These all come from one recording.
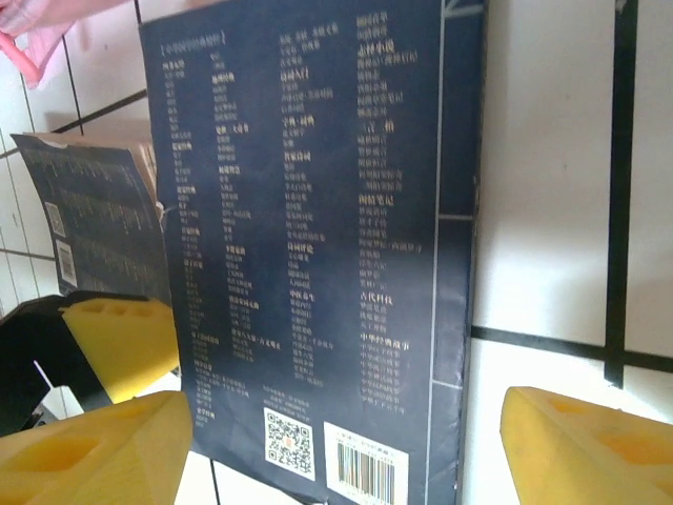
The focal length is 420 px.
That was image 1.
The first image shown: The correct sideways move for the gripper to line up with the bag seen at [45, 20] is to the left.
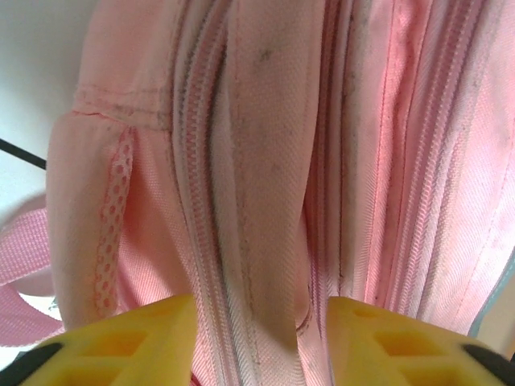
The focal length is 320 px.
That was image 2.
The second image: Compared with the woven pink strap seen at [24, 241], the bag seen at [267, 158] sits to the right in the photo.
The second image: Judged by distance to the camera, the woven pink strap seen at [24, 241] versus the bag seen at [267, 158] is farther.
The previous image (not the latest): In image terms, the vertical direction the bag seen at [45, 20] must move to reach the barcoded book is down.
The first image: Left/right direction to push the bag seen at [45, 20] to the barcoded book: right.
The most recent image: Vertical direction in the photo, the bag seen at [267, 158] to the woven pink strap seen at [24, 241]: down.
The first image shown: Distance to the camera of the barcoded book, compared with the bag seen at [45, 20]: closer.
